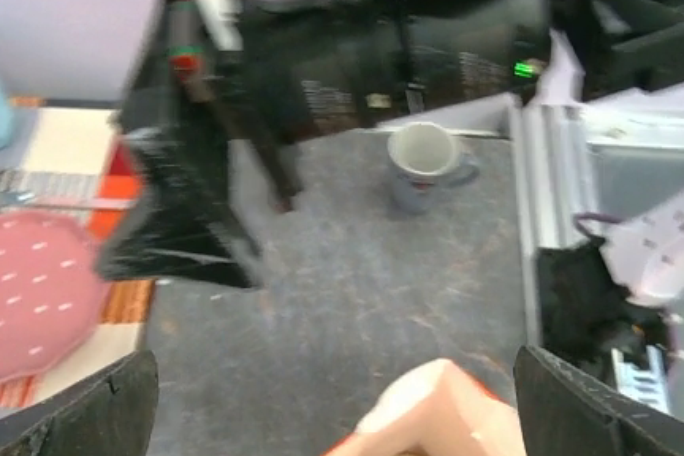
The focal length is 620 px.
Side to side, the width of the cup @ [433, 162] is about 8.0 centimetres.
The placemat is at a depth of 73.1 centimetres.
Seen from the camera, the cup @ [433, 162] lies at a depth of 64.8 centimetres.
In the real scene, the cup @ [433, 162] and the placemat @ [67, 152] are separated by 42.9 centimetres, point to point.
